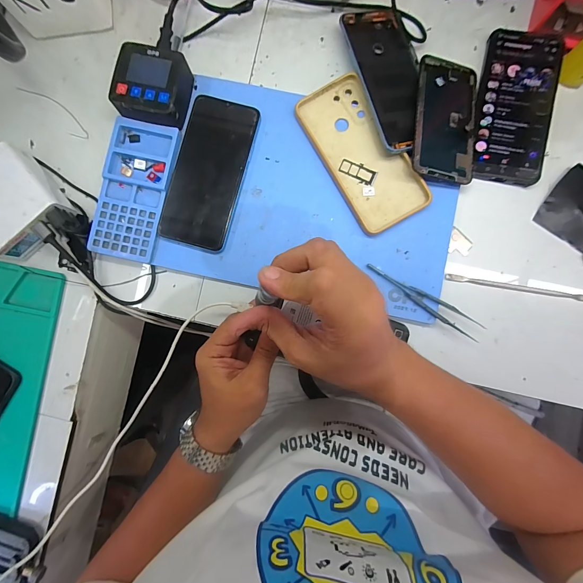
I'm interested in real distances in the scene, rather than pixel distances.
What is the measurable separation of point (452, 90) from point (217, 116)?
0.260 m

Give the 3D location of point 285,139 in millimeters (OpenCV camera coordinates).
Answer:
(-8, -170, 342)

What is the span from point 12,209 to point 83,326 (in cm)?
13.8

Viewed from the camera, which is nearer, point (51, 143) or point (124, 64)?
point (124, 64)

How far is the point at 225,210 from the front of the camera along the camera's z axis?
327mm

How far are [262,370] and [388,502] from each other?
0.169m

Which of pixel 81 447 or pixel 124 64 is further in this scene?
pixel 81 447

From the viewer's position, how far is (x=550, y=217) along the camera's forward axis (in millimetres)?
336

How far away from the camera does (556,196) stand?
335 mm

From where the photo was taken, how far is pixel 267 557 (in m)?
0.216

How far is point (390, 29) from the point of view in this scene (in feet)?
1.143

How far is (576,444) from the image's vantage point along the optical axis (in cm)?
106.4

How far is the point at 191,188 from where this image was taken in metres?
0.329

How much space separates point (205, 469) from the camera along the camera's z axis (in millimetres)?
296

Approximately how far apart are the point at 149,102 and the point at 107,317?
245 millimetres

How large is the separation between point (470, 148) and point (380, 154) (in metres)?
0.094

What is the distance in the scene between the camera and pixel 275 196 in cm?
33.8

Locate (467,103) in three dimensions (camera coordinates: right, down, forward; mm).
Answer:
(193, -207, 340)

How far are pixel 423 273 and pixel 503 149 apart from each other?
0.531 feet

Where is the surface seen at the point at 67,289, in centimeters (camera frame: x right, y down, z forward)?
(-25.6, -0.2, 34.2)
